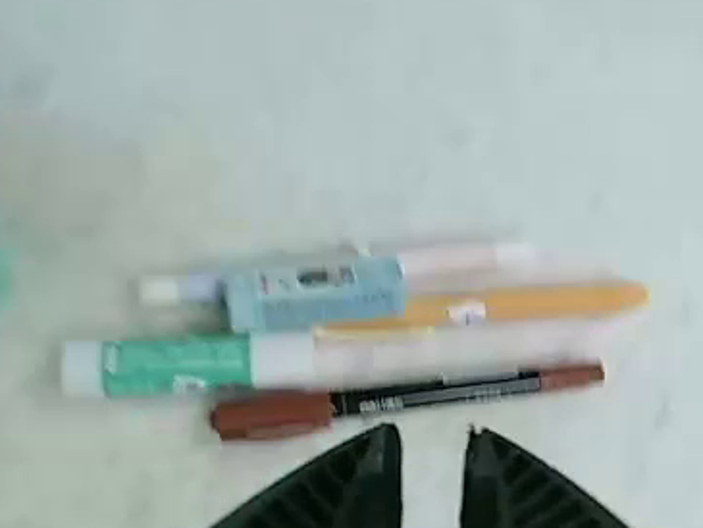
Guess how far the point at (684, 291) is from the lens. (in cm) 31.1 cm.
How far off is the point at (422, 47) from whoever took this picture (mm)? Looks like 330 mm.
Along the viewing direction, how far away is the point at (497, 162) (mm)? Maybe 320 mm.
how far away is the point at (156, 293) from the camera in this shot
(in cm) I'd say 30.1 cm.
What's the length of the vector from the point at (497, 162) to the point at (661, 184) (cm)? Around 6.4 cm.
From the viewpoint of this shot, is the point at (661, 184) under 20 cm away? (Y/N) N
